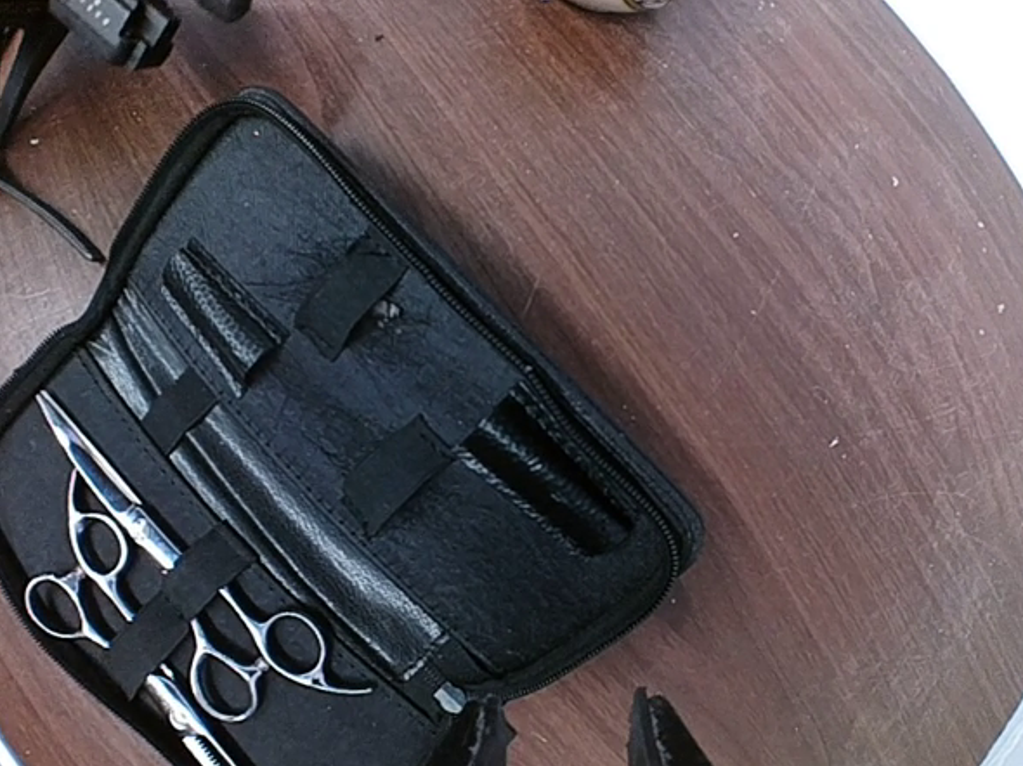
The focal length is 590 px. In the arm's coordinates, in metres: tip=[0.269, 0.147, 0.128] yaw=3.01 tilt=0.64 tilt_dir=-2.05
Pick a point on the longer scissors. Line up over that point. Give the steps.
Longer scissors: pixel (127, 520)
Spot straight below the gripper: (492, 626)
Error right in the picture ≈ -0.133 m
Error up in the picture ≈ 0.030 m
Picture right, in the arm's axes = (cos(yaw), sin(yaw)) = (cos(3.01), sin(3.01)) = (-0.991, 0.131)
Picture up, in the arm's axes = (-sin(yaw), cos(yaw)) = (-0.131, -0.991)
Move = error right * picture right + error up * picture up = -0.133 * (-0.991, 0.131) + 0.030 * (-0.131, -0.991) = (0.128, -0.047) m
Target = tip + move = (0.269, 0.147) + (0.128, -0.047) = (0.397, 0.100) m
Distance to move = sqrt(0.128^2 + (-0.047)^2) = 0.136 m
Lined up before the move (within 0.02 m)? 0.136 >= 0.02, so no
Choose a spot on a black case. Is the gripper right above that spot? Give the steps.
Black case: pixel (304, 390)
Spot straight below the gripper: (492, 626)
Error right in the picture ≈ -0.063 m
Error up in the picture ≈ 0.076 m
Picture right, in the arm's axes = (cos(yaw), sin(yaw)) = (cos(3.01), sin(3.01)) = (-0.991, 0.131)
Picture up, in the arm's axes = (-sin(yaw), cos(yaw)) = (-0.131, -0.991)
Move = error right * picture right + error up * picture up = -0.063 * (-0.991, 0.131) + 0.076 * (-0.131, -0.991) = (0.052, -0.084) m
Target = tip + move = (0.269, 0.147) + (0.052, -0.084) = (0.321, 0.063) m
Distance to move = sqrt(0.052^2 + (-0.084)^2) = 0.099 m
Lined up (within 0.02 m)? 0.099 >= 0.02, so no
